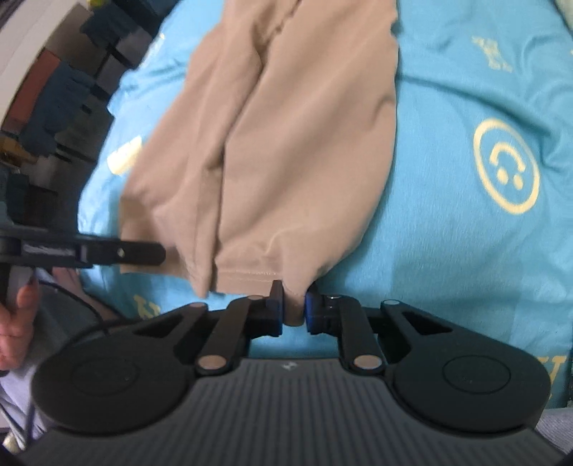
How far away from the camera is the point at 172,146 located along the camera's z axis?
22.9 cm

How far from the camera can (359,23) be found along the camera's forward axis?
191 millimetres

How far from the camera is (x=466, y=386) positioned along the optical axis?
43 mm

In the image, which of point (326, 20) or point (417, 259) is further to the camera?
point (326, 20)

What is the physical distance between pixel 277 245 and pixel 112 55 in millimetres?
1551

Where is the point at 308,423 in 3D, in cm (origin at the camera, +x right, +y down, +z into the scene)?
(0.3, 3.8, 4.0)

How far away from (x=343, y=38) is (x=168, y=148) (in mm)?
191

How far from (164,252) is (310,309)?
0.143 meters

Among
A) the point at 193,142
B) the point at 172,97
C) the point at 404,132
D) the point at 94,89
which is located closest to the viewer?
the point at 404,132

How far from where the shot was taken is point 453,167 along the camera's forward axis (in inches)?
6.61

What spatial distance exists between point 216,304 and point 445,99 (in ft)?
0.801

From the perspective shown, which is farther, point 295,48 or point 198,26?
point 198,26

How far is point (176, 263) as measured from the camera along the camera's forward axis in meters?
0.198

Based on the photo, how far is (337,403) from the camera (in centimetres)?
4.5

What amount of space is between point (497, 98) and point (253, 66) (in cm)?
21.1

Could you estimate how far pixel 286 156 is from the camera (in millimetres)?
179

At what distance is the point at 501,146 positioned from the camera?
159mm

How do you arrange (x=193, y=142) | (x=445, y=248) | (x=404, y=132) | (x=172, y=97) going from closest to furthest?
(x=445, y=248) → (x=404, y=132) → (x=193, y=142) → (x=172, y=97)

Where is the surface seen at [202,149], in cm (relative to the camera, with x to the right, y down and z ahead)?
(-7.2, -6.0, 20.1)

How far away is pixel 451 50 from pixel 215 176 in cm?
25.2

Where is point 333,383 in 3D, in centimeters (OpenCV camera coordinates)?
(0.9, 3.5, 5.2)

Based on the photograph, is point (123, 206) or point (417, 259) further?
point (123, 206)

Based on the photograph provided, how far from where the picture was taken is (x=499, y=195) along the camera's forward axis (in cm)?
15.5
